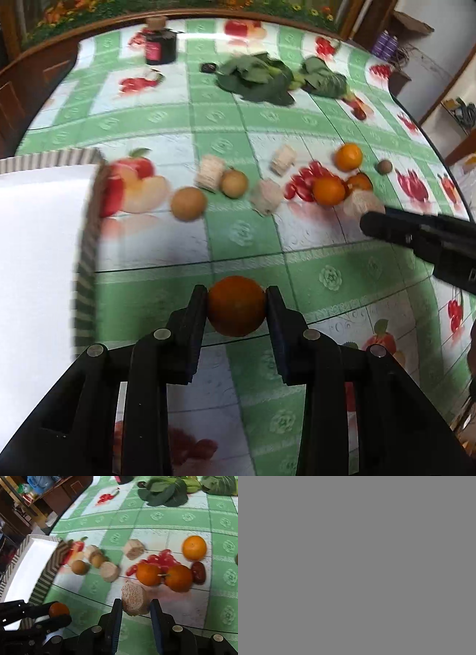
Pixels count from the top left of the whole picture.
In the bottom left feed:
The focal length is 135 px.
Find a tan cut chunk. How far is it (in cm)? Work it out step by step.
Position in the image: (134, 599)
Opposite edges: (133, 582), (138, 615)
Apparent size = √((138 − 133)² + (615 − 582)²) = 33 px
Physical size ≈ 3.0 cm
Distance = focal length × physical size / apparent size = 135 × 3.0 / 33 = 12.3 cm
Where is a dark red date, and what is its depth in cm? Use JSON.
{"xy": [198, 572], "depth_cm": 14.5}
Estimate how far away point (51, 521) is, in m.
1.55
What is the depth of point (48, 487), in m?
1.08
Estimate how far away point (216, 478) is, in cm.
19.9
